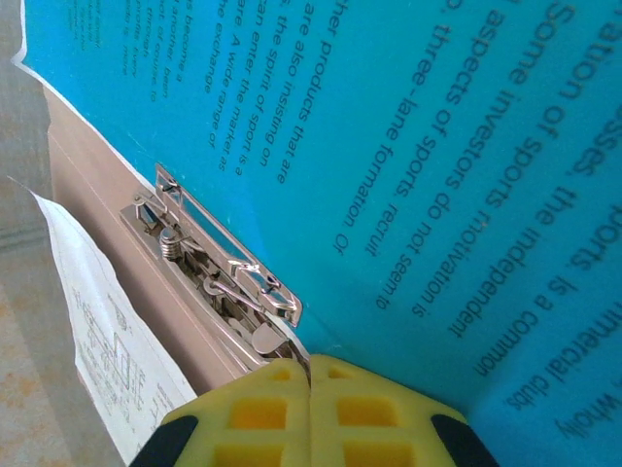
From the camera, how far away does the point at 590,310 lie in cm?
4.8

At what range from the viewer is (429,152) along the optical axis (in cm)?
5.6

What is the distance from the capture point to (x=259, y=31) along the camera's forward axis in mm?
71

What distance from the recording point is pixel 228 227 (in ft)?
0.316

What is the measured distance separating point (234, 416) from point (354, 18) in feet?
0.227

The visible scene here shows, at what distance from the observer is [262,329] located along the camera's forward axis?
9.9cm

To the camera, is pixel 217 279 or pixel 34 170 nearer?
pixel 217 279

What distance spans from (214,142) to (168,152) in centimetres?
2.2

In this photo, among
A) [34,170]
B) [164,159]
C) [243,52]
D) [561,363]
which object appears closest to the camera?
[561,363]

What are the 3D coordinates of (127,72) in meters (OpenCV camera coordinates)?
(-0.053, -0.044, 0.106)

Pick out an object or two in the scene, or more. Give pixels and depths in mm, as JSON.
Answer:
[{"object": "metal spring clip", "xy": [219, 277], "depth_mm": 109}]

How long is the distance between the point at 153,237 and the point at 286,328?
60 millimetres

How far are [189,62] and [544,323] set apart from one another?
87 mm

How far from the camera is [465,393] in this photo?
0.065 meters

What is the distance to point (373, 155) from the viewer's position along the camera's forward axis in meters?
0.063

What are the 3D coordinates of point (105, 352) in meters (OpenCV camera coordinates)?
(-0.111, 0.065, 0.199)

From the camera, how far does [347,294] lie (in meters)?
0.076

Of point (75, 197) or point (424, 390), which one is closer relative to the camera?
point (424, 390)
